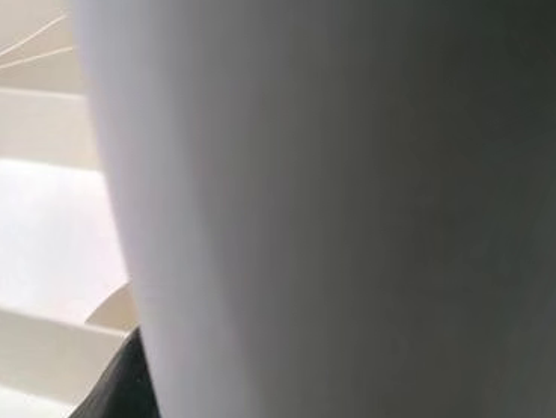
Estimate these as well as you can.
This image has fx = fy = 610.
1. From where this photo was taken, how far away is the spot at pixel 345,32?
1.6 in
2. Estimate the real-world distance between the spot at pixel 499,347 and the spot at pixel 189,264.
1.1 in
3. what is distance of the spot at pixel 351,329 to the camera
2.0 in
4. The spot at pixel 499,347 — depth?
2.0 in
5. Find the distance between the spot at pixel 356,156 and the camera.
1.8 in
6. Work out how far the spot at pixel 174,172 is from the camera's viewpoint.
2.0 in
